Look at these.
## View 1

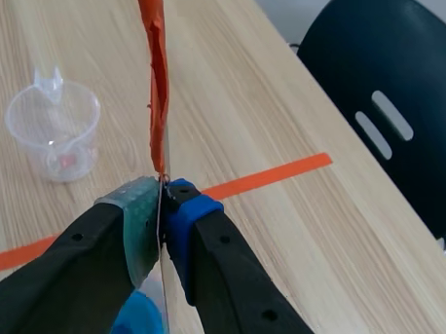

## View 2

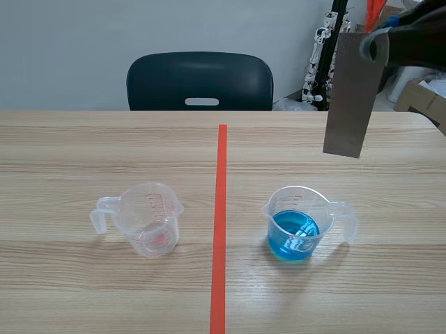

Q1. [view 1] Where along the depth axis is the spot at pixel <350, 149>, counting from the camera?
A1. Measured from the camera, the spot at pixel <350, 149> is 54.9 cm away.

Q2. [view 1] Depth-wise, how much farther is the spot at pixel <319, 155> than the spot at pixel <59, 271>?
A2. The difference in camera distance, the spot at pixel <319, 155> minus the spot at pixel <59, 271>, is 46.2 cm.

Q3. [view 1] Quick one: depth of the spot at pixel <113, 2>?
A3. The camera depth at the spot at pixel <113, 2> is 64.1 cm.

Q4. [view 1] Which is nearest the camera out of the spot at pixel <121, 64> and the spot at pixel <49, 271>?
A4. The nearer to the camera, of the spot at pixel <121, 64> and the spot at pixel <49, 271>, is the spot at pixel <49, 271>.

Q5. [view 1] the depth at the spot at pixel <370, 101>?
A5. The photo places the spot at pixel <370, 101> at a depth of 72.1 cm.

